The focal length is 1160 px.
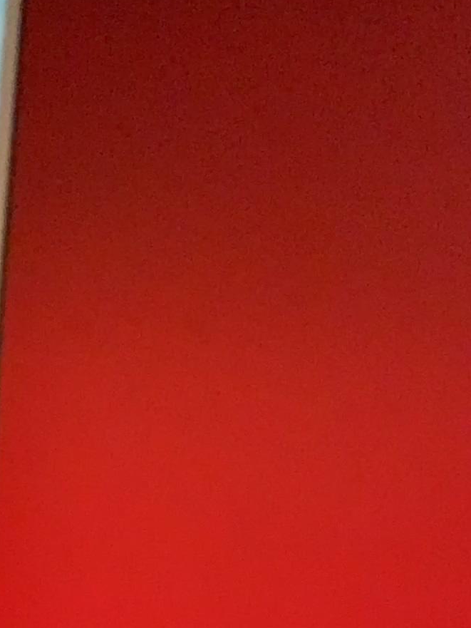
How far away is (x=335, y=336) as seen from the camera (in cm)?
60

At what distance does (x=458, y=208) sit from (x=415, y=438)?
111 mm

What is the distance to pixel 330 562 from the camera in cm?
60

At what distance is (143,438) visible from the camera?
0.70m

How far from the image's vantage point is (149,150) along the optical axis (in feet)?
2.27

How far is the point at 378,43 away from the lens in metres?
0.58

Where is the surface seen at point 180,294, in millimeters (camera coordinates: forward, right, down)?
(674, -32, -11)

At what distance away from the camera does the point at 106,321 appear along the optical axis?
2.36ft

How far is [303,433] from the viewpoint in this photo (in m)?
0.61

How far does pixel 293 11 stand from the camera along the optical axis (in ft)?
2.01

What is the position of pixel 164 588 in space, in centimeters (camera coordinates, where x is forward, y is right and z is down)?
(68, -4, 16)

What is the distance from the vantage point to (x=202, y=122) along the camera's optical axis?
0.66m

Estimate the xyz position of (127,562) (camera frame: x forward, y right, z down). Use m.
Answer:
(0.71, -0.07, 0.15)
